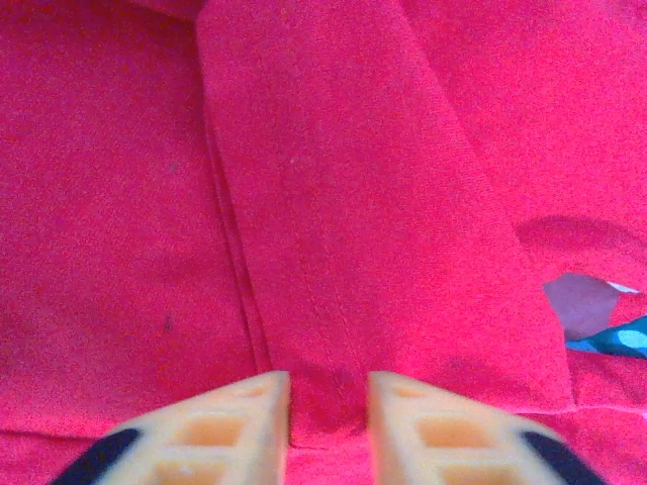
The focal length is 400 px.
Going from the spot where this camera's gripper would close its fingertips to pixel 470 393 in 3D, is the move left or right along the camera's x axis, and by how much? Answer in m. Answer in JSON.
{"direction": "right", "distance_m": 0.040}

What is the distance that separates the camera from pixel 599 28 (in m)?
0.107

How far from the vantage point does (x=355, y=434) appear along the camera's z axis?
0.315 ft

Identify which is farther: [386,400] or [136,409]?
[136,409]

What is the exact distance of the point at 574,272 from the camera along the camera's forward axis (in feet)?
0.467

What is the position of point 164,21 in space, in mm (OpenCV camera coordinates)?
(-36, -50, 89)

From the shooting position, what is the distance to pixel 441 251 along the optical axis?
3.98 inches

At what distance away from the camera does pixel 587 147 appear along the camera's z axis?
4.72 inches

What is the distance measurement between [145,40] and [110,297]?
0.196 feet

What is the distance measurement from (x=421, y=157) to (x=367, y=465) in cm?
8.8

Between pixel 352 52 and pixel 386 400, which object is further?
pixel 352 52

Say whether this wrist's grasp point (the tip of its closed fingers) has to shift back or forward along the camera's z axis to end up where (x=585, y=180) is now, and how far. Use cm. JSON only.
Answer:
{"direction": "forward", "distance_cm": 2.8}

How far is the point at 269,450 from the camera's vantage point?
0.217 feet

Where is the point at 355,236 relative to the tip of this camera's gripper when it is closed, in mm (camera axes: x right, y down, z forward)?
(7, -31, 3)

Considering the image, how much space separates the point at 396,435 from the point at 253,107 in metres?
0.075

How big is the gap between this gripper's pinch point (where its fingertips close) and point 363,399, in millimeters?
12

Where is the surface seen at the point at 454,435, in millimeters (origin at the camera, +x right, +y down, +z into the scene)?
(24, 35, 71)

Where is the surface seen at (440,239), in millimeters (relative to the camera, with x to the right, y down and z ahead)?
(30, -1, 101)

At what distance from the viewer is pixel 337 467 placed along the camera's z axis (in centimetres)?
11.4

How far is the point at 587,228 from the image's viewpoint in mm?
127

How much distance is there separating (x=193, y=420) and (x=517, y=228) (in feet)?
0.338

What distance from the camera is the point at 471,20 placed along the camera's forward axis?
0.337 ft

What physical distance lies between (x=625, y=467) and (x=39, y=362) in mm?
223
